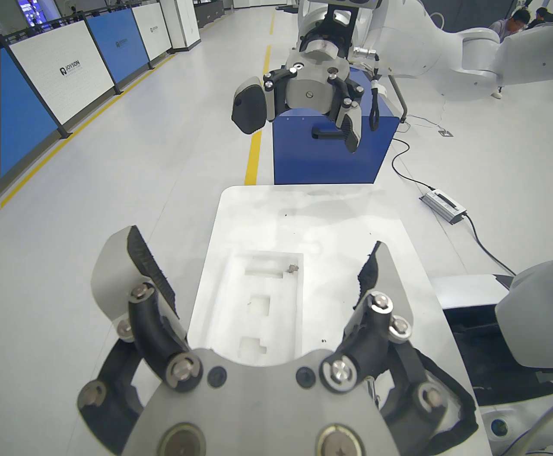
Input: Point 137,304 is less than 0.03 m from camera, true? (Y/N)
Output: N
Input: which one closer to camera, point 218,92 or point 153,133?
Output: point 153,133
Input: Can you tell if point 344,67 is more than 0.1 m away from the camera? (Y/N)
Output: Y
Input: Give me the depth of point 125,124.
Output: about 2.56 m
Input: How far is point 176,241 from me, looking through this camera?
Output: about 1.38 m
